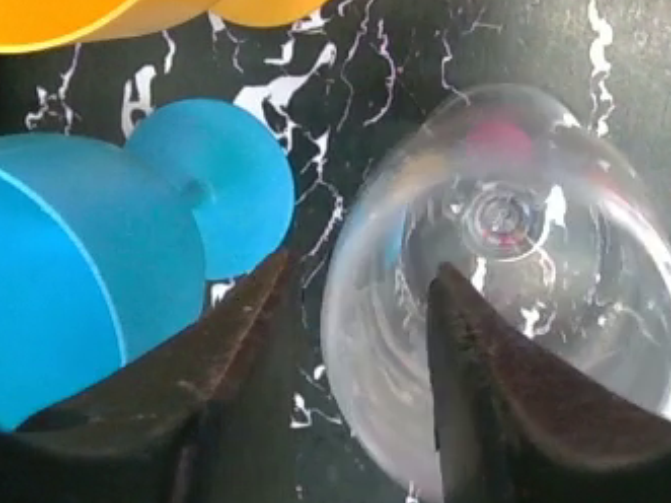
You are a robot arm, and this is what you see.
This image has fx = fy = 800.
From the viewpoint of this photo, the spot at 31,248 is 24.8 centimetres away.
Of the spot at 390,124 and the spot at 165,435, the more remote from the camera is the spot at 390,124.
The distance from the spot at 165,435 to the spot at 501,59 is 24.4 centimetres.
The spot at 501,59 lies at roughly 28.6 centimetres from the camera.
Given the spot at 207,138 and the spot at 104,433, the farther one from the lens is the spot at 207,138.
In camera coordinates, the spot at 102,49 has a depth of 31.5 centimetres.
